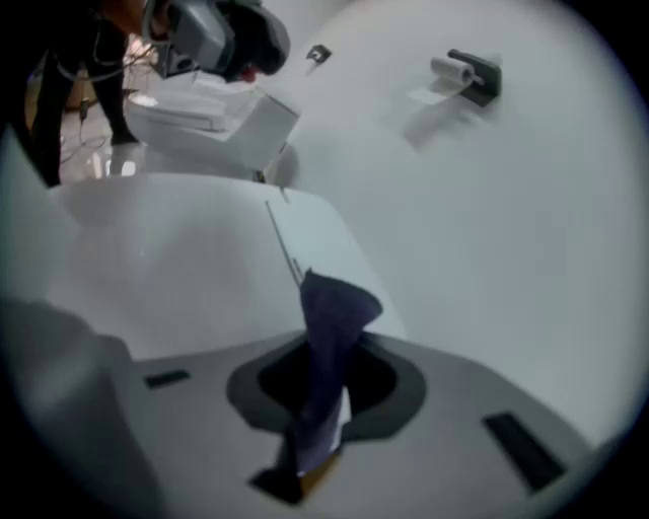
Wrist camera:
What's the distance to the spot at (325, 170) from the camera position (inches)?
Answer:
23.4
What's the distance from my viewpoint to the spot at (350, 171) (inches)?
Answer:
20.2
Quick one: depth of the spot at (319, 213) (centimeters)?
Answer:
31.6
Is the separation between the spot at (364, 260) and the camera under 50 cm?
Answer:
Yes
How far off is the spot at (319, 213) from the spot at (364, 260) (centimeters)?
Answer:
13.6
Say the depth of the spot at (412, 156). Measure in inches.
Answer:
14.4
